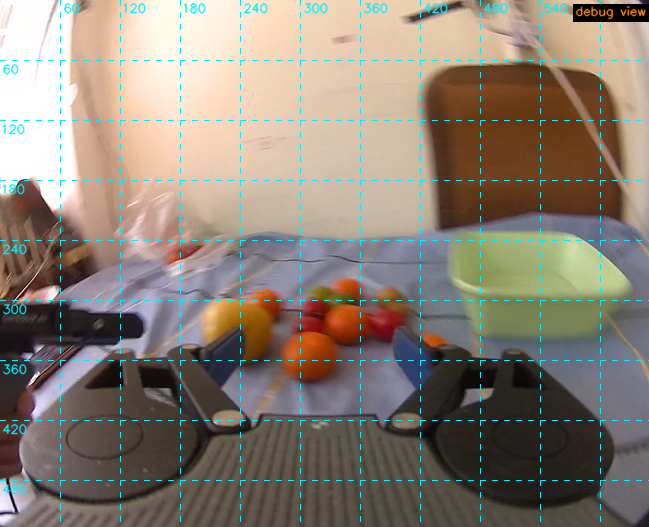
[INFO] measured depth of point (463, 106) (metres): 0.388
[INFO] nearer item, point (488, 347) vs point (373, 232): point (488, 347)
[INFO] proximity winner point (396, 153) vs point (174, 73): point (396, 153)
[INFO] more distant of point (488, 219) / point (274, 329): point (488, 219)
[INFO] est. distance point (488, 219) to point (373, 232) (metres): 0.213
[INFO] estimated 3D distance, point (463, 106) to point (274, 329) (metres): 0.421
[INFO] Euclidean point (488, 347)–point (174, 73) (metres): 0.812
